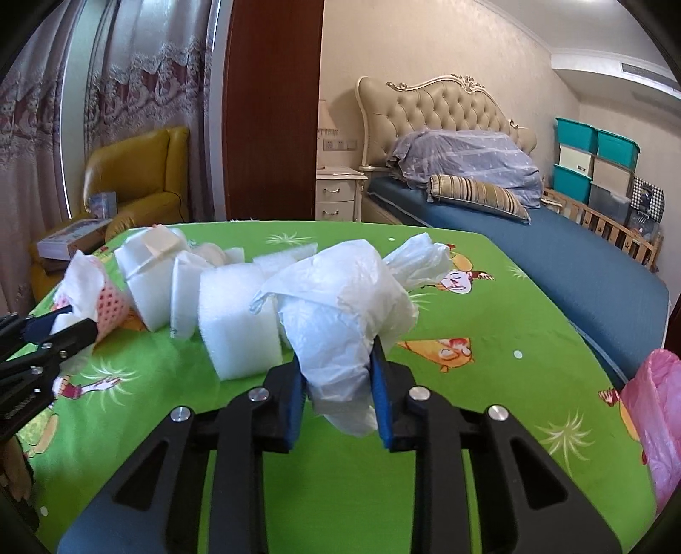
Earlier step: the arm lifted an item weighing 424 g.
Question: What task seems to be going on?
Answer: Clearing waste off a table

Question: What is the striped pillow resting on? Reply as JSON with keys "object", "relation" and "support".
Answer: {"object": "striped pillow", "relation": "on", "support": "bed"}

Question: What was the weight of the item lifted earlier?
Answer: 424 g

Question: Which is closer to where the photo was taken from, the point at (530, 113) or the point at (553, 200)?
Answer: point at (530, 113)

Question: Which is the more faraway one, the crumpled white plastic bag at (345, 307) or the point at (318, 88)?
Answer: point at (318, 88)

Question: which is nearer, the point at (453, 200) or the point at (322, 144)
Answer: point at (453, 200)

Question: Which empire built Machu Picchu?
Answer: Machu Picchu was built by the Inca Empire.

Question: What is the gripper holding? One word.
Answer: bag

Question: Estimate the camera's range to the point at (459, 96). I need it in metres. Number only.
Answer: 1.65

